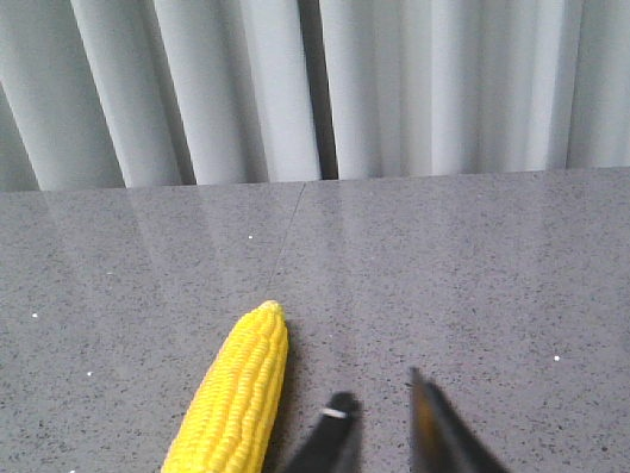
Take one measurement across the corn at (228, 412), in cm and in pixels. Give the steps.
Actual size ≈ 4.8 cm
Endpoints: (193, 399), (271, 428)
Size in the image = √((271 − 193)² + (428 − 399)²) = 83 px
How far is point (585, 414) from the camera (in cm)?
37.1
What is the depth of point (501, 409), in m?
0.378
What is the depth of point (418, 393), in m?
0.108
